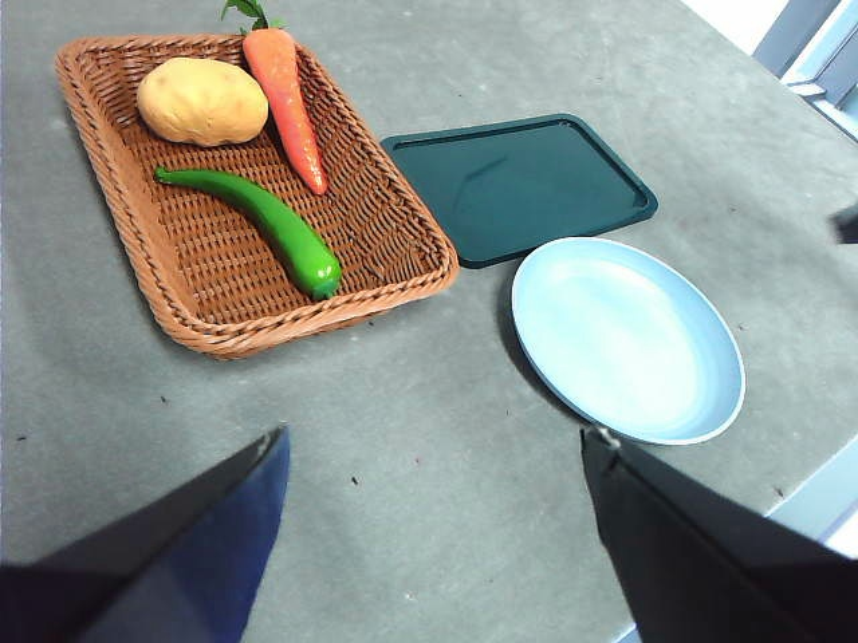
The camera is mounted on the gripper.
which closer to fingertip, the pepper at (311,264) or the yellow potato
The pepper

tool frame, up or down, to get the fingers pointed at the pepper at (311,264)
Down

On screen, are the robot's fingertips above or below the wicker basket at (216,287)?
Below

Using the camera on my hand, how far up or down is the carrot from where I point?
Up by 10.6 cm

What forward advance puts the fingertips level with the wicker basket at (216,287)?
27.5 cm

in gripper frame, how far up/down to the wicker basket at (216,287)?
Down by 4.9 cm

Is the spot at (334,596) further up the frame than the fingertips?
No

